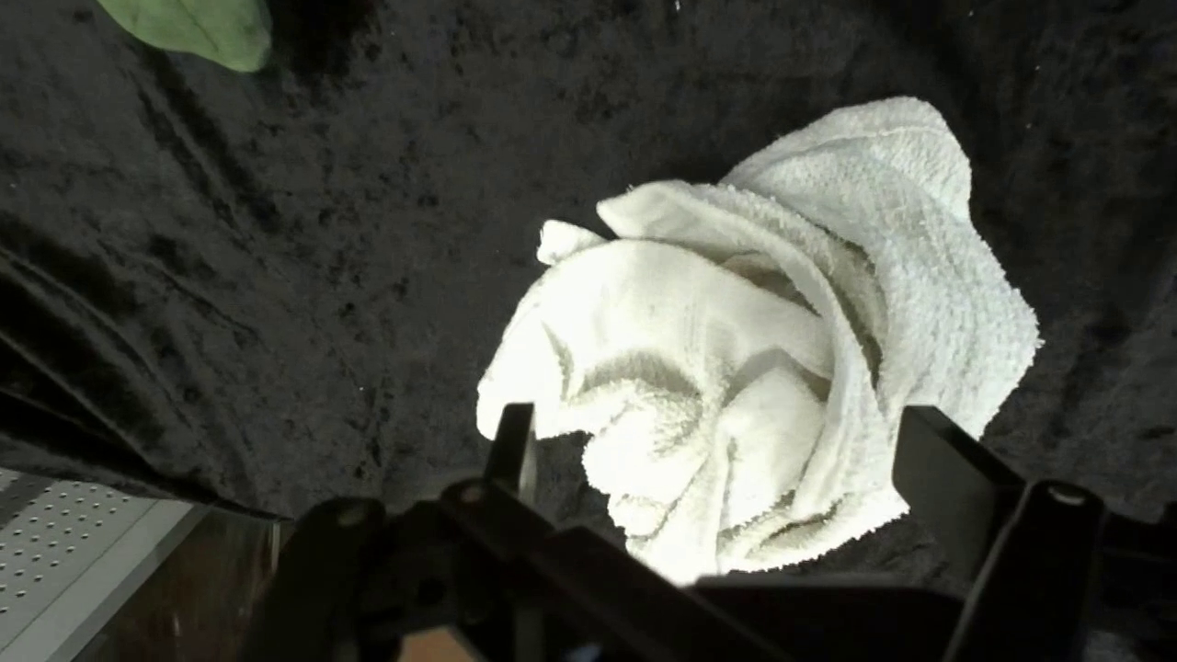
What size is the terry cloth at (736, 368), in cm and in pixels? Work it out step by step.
Actual size ≈ 14.6 cm
Edges: (566, 434), (1000, 267)
Size in pixels = sqrt((1000 - 566)^2 + (434 - 267)^2) = 465 px
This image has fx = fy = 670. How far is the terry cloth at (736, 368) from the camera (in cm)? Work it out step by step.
Depth = focal length * actual size / size in pixels = 670 * 14.6 / 465 = 21.0 cm
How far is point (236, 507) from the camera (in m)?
0.341
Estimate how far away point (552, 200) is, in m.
0.244
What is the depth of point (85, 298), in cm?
29.1
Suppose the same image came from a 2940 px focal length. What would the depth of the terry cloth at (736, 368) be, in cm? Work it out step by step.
Depth = focal length * actual size / size in pixels = 2940 * 14.6 / 465 = 92.3 cm
